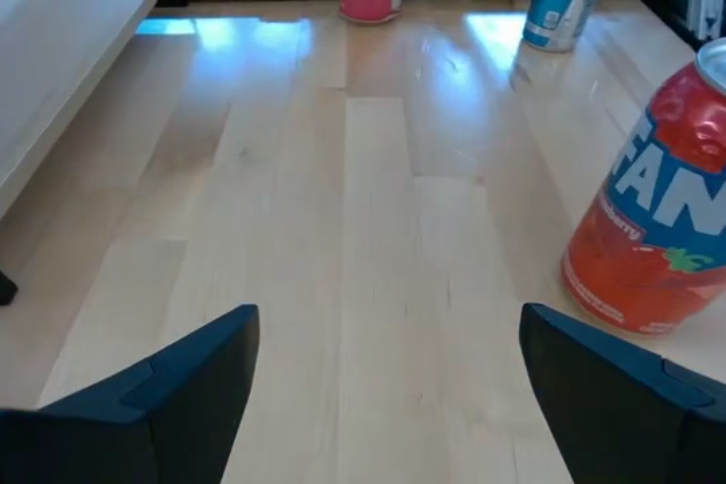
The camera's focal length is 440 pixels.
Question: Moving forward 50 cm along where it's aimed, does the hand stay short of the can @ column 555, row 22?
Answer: no

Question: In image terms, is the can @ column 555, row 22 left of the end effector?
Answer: no

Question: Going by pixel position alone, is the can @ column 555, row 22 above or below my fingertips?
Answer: above

